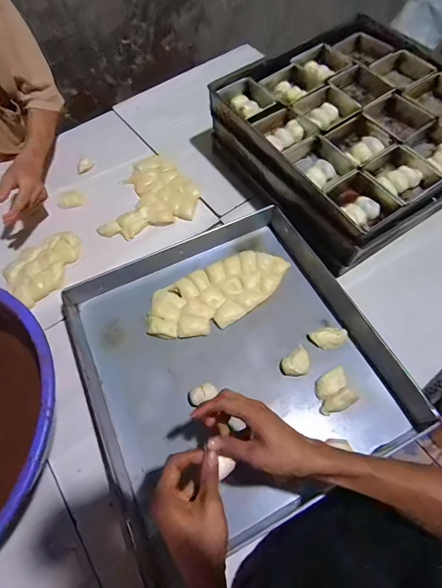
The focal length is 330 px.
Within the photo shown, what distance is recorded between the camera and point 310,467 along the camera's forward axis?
1.223ft

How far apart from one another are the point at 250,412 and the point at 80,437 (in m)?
0.303

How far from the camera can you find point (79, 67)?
1.090 meters

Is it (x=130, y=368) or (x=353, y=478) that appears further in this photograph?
(x=130, y=368)

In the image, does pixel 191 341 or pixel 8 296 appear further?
pixel 191 341

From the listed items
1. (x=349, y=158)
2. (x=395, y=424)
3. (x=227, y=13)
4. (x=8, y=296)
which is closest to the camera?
(x=8, y=296)

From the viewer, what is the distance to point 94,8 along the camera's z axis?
103.2cm

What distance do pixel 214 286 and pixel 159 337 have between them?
0.140 meters

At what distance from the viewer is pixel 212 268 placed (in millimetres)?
660

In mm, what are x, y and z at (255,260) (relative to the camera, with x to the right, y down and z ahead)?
(69, -67, 664)

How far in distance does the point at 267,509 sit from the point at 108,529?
22.9 centimetres

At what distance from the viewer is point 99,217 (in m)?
0.830

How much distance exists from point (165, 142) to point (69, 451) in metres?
0.715

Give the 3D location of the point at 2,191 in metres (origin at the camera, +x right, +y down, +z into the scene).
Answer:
(-0.420, -0.197, 0.616)

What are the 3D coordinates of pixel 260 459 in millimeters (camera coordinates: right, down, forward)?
(43, 179, 368)

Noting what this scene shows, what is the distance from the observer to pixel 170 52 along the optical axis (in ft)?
4.000

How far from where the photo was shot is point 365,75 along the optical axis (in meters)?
0.723

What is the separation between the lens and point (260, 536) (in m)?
0.473

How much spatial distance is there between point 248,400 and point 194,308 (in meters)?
0.250

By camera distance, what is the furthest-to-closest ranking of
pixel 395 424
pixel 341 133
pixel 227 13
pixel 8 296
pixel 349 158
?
pixel 227 13 → pixel 341 133 → pixel 349 158 → pixel 395 424 → pixel 8 296

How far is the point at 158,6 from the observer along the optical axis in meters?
1.116

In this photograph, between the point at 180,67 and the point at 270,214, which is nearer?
the point at 270,214

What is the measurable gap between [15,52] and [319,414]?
932mm
